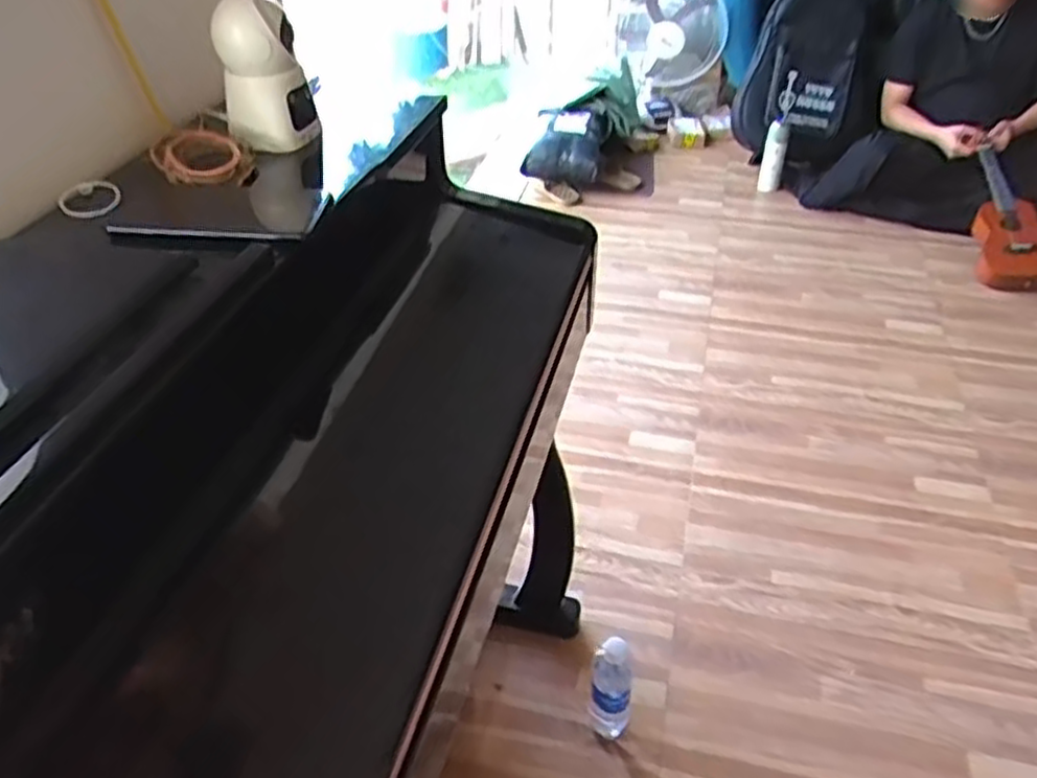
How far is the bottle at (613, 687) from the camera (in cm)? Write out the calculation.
Opposite edges: (616, 636), (607, 739)
True size ≈ 15.5 cm
Size in pixels = √((616 − 607)² + (739 − 636)²) = 103 px
Focal length ≈ 780 px
Distance from the camera = focal length × true size ÷ size in pixels = 780 × 15.5 ÷ 103 = 117.4 cm
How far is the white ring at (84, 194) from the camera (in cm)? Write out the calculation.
Opposite edges: (57, 206), (121, 194)
True size ≈ 5.4 cm
Size in pixels = √((121 − 57)² + (206 − 194)²) = 65 px
Distance from the camera = focal length × true size ÷ size in pixels = 780 × 5.4 ÷ 65 = 64.8 cm
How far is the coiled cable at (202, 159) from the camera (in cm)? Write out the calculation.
Opposite edges: (150, 158), (252, 156)
True size ≈ 8.9 cm
Size in pixels = √((252 − 150)² + (158 − 156)²) = 102 px
Distance from the camera = focal length × true size ÷ size in pixels = 780 × 8.9 ÷ 102 = 68.1 cm
